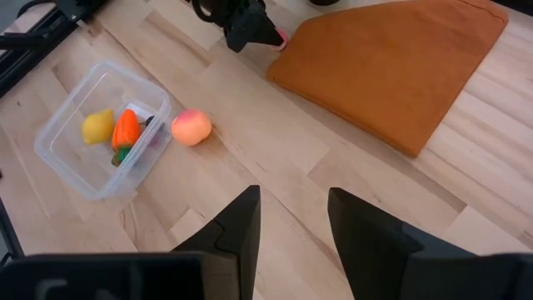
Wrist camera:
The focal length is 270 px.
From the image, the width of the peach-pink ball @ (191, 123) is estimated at 5.0 cm.
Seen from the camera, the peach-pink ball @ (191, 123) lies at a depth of 36.2 cm.
